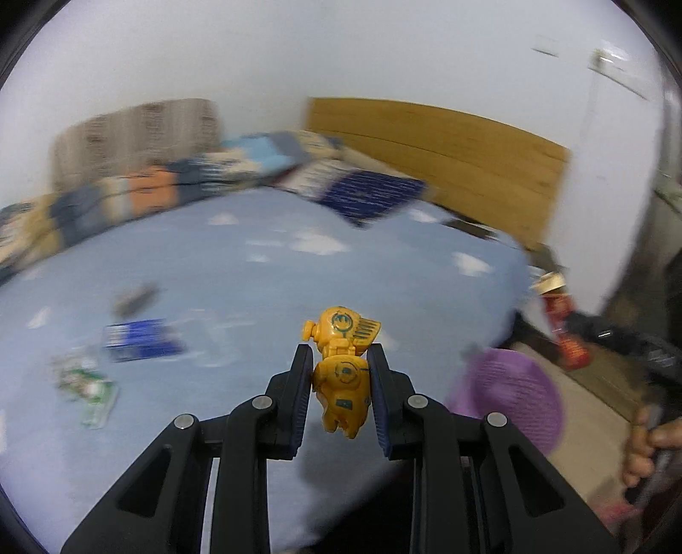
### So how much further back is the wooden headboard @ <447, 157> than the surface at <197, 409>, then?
59.8 cm

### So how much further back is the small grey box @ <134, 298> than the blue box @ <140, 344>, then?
6.0 cm

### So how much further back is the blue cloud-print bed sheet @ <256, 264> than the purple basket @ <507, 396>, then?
13.0 cm

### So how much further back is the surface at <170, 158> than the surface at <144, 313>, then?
44.0 cm

